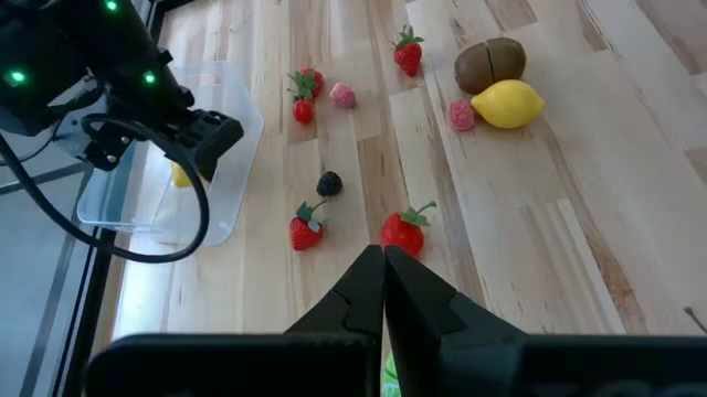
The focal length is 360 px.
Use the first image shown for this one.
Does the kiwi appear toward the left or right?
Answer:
right
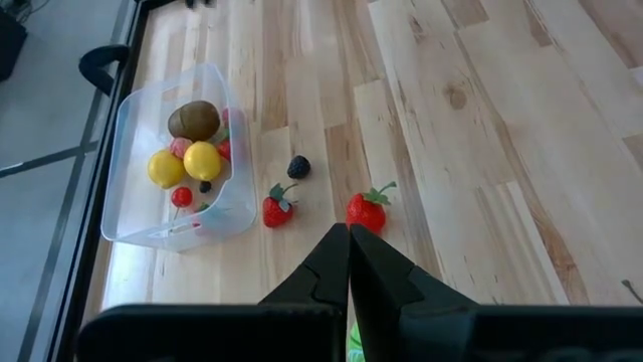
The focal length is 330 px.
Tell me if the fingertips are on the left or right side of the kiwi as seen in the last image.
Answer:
right
